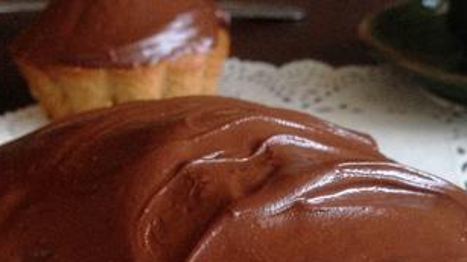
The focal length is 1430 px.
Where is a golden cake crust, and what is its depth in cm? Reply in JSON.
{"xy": [123, 81], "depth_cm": 47.0}
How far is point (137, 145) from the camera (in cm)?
34.6
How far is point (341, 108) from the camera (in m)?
0.50
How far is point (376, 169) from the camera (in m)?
0.35
